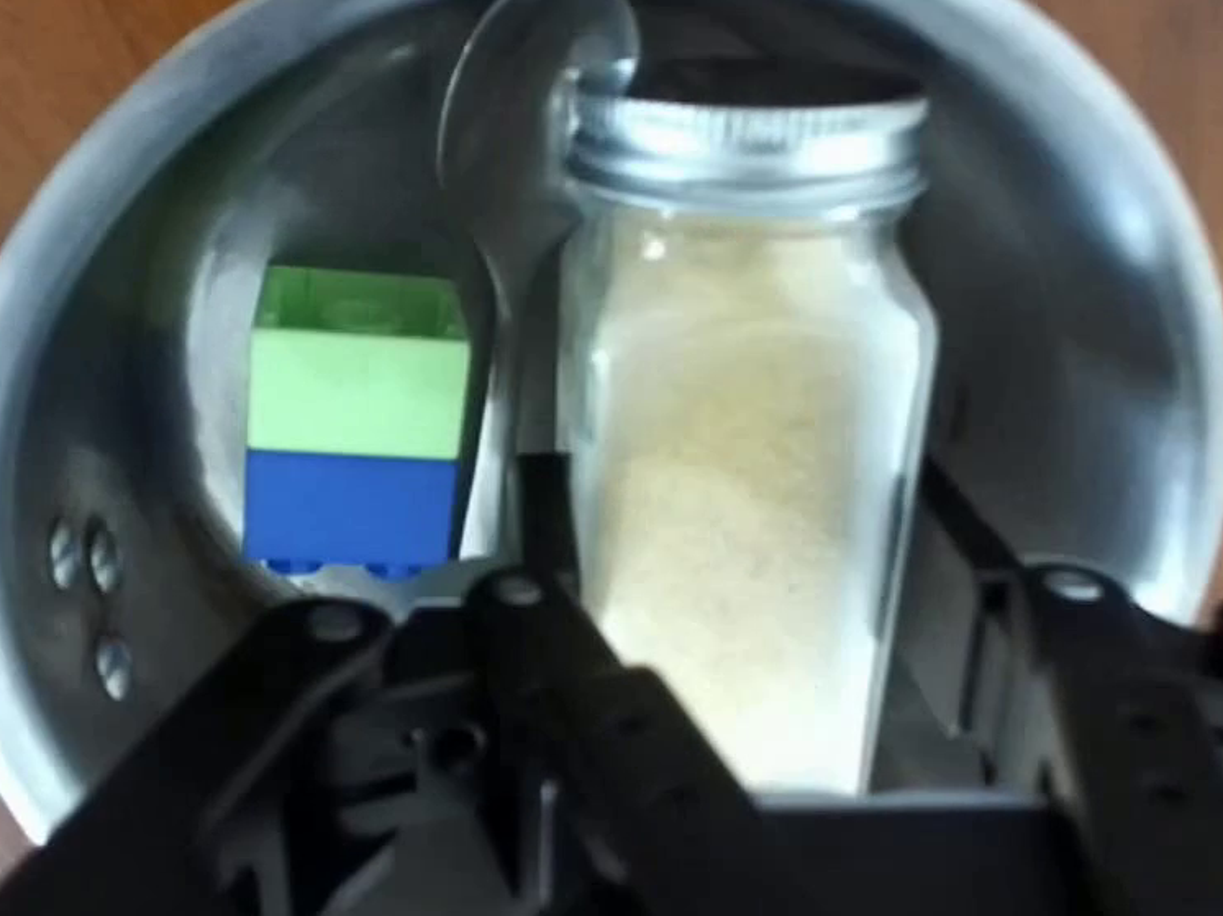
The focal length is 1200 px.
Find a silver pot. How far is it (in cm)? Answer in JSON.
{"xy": [1204, 356], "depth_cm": 15.5}
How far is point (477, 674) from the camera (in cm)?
11.8
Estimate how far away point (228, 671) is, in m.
0.11
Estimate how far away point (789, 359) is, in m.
0.14
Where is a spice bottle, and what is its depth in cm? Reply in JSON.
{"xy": [754, 338], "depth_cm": 14.1}
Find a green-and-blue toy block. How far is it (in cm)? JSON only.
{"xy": [356, 426], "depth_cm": 17.5}
